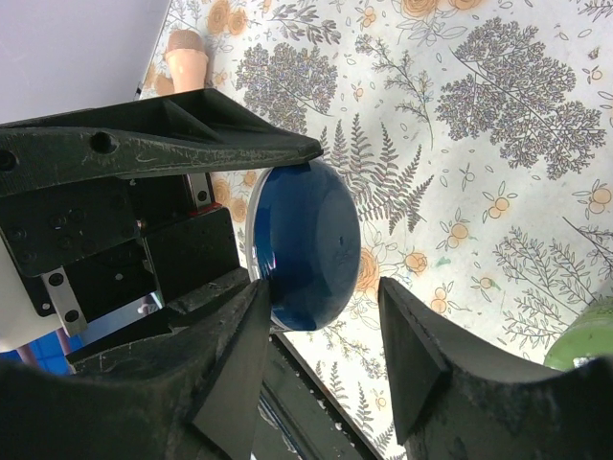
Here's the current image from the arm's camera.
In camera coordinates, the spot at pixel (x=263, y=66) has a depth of four hundred fifty-eight millimetres.
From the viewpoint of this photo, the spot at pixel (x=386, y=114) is three hundred fifty-five millimetres away.
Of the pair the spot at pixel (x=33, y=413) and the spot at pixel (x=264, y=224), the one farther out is the spot at pixel (x=264, y=224).
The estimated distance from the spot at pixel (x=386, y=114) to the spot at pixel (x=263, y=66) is one hundred seventy-four millimetres.
